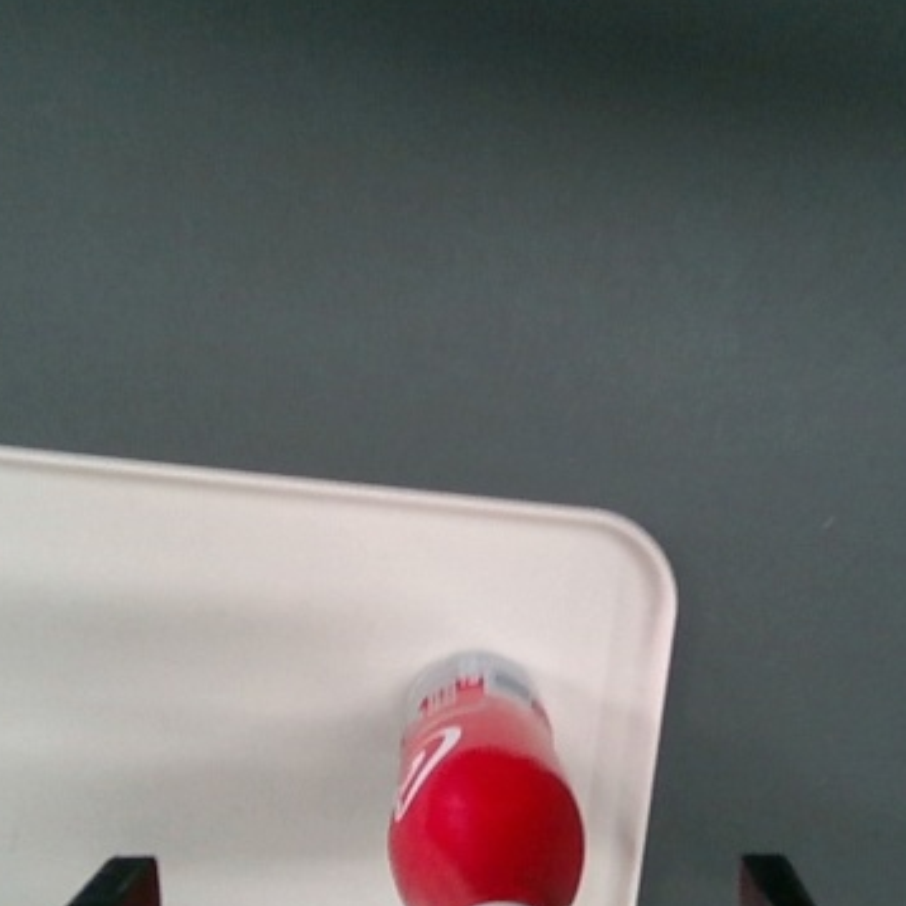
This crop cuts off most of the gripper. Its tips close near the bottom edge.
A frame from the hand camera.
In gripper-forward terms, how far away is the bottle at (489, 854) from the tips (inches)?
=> approximately 1.7 in
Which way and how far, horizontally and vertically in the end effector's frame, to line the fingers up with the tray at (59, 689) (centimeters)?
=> 14.4 cm left and 2.3 cm down
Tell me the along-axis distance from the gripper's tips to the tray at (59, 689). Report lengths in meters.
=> approximately 0.180 m
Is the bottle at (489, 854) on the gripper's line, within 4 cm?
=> yes
